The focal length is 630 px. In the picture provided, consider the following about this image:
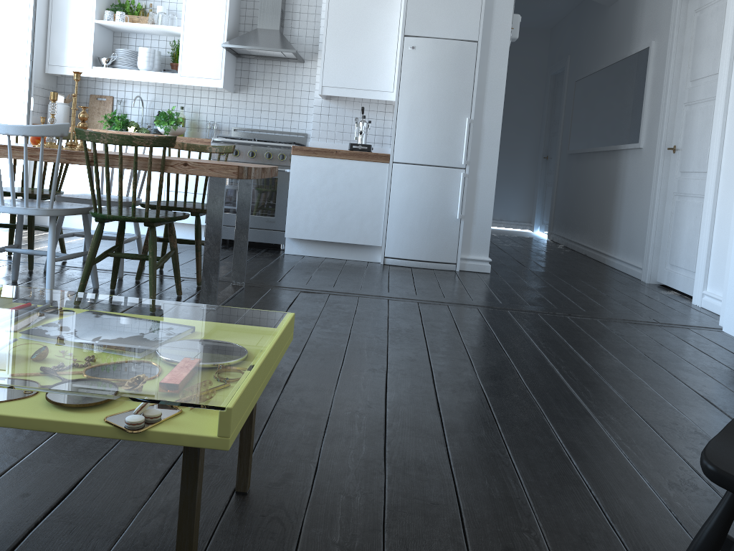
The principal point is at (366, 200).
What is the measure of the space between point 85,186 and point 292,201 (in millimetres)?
1871

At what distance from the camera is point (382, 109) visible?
5.67 metres

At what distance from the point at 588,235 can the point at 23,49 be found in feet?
40.0

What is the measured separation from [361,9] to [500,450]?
4179mm

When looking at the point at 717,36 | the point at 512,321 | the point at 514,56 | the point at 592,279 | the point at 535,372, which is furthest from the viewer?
the point at 514,56

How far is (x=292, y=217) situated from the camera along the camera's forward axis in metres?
5.05

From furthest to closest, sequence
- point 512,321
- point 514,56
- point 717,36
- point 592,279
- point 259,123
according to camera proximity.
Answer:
point 514,56 > point 259,123 > point 592,279 > point 717,36 > point 512,321

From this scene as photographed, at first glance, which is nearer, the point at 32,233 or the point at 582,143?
the point at 32,233

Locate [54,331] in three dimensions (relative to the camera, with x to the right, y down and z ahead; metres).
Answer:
(-3.34, 1.40, 6.75)

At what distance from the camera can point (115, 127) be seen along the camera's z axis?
5425 millimetres

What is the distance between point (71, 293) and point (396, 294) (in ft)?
8.77

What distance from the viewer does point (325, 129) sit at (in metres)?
5.69

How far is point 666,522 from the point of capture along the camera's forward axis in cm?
147

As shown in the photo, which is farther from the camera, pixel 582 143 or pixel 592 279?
pixel 582 143

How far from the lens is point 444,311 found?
11.6ft

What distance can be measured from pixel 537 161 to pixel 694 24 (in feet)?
15.7

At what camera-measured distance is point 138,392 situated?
8269 millimetres

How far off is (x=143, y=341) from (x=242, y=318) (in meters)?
2.32

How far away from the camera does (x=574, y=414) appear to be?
2.12 metres

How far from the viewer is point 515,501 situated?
1509 millimetres

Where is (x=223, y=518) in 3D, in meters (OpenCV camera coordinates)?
(-0.30, 0.67, 1.33)

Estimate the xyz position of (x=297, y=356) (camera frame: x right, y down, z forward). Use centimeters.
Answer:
(-27, 61, 247)

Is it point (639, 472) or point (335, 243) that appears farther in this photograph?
point (335, 243)
